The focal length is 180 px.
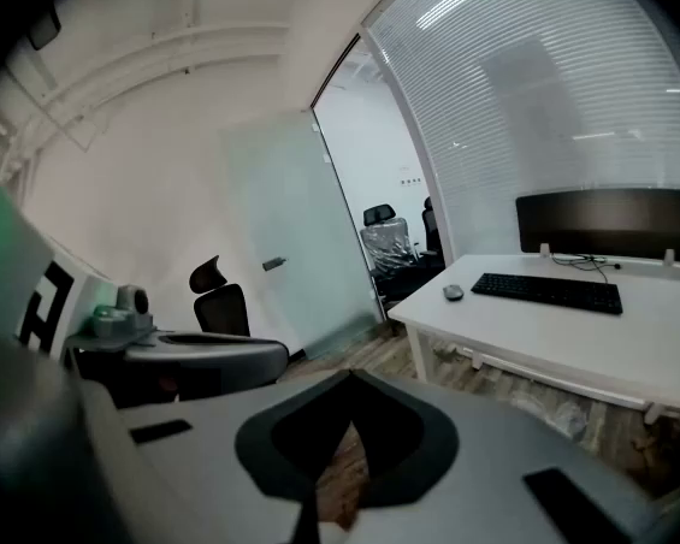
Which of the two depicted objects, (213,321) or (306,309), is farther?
(306,309)

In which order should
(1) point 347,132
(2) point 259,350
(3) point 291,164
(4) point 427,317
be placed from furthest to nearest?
(1) point 347,132, (3) point 291,164, (4) point 427,317, (2) point 259,350

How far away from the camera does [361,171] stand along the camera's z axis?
211.1 centimetres

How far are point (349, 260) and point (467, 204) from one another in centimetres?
114.7

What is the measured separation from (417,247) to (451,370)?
60.07 inches

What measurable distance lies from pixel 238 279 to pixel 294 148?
1271 mm

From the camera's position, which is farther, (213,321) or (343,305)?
(343,305)

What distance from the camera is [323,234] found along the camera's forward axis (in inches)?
64.87

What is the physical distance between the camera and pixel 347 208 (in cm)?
170.2

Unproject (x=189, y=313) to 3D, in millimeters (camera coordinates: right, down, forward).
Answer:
(-1319, 344, 1322)

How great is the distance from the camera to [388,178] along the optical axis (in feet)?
7.552

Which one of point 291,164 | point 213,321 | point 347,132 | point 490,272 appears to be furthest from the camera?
point 347,132

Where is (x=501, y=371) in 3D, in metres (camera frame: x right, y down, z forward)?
(1.044, 0.635, 0.833)

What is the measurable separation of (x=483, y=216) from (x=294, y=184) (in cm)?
144.6

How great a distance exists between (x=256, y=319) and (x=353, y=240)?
45.69 inches

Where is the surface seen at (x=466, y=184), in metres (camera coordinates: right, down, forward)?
(0.609, -0.436, 0.735)

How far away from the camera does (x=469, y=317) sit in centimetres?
41.5

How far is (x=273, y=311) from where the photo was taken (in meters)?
1.570

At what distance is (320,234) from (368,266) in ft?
1.915

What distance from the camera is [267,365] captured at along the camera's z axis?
111mm

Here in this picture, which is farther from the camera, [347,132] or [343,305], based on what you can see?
[347,132]

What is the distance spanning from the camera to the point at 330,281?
1709 mm

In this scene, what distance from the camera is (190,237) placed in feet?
4.259
